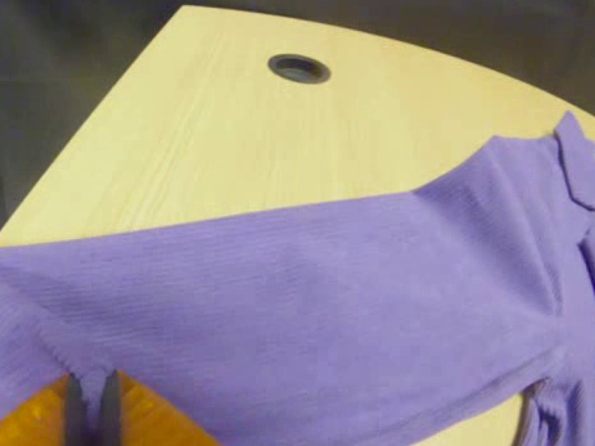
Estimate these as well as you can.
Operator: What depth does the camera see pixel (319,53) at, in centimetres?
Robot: around 41.0 centimetres
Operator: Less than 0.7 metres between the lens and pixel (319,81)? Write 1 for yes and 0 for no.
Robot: 1
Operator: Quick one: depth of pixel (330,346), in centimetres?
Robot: around 18.4 centimetres
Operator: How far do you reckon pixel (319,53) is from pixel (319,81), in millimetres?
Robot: around 74 millimetres
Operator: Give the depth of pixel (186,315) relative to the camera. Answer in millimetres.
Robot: around 172 millimetres
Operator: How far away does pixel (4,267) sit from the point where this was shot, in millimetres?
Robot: around 151 millimetres
